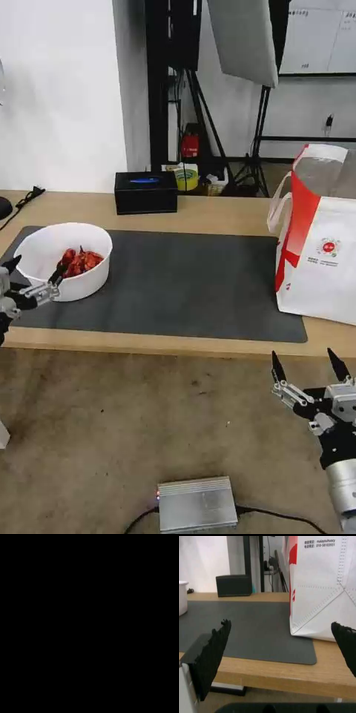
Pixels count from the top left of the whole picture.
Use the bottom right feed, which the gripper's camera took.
Q: What's the range from the camera to the bag at (339, 584)? (in mm) No need to be exact.
A: 241
Q: What's the distance from my viewpoint to the spot at (307, 613)? (in mm) No need to be exact.
A: 280
Q: Please determine how far apart the spot at (219, 653) and the bag at (339, 584) are. (in mm) No need to be exact.
A: 248
Q: So how far is the spot at (195, 650) from the spot at (318, 630)? (in mm) No need to be exact.
A: 260
Q: the depth at the spot at (318, 630)? (in mm) No need to be exact.
A: 279
